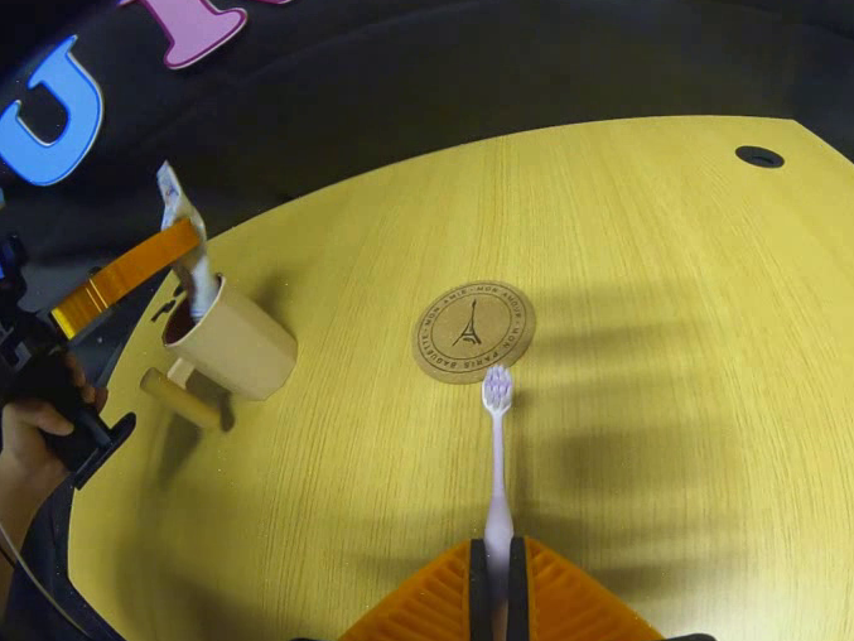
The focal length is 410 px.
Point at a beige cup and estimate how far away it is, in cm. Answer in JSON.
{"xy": [235, 346], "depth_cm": 26.0}
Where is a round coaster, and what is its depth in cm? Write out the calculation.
Location: (476, 323)
Edge pixels: (417, 359), (528, 303)
Size in pixels = sqrt((528 - 417)^2 + (359 - 303)^2) = 124 px
Real size ≈ 8.9 cm
Depth = focal length * real size / size in pixels = 410 * 8.9 / 124 = 29.4 cm
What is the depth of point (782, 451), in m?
0.171
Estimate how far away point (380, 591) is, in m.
0.197
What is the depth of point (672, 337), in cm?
23.0
